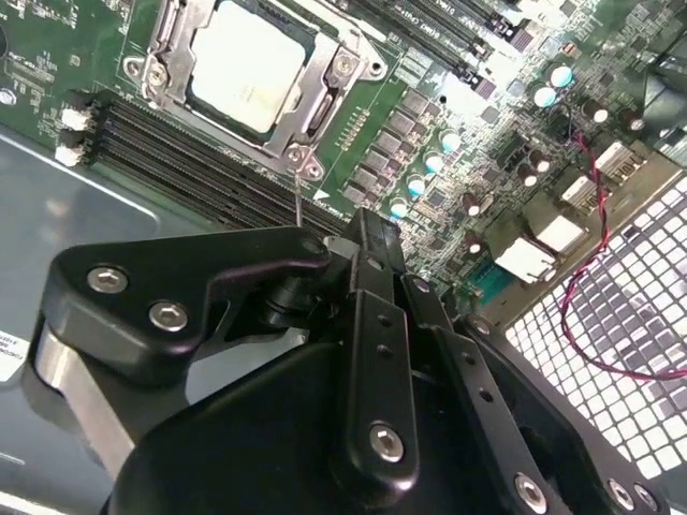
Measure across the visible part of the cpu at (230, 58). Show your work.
Real size ≈ 4.3 cm
Endpoints: (197, 38), (287, 92)
Apparent size = √((287 - 197)² + (92 - 38)²) = 105 px
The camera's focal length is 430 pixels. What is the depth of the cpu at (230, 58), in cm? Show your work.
Depth = focal length · real size / apparent size = 430 · 4.3 / 105 = 17.6 cm
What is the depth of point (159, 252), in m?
0.083
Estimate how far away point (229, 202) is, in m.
0.227
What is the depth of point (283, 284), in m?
0.107
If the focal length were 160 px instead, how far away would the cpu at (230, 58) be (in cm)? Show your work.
Depth = focal length · real size / apparent size = 160 · 4.3 / 105 = 6.6 cm
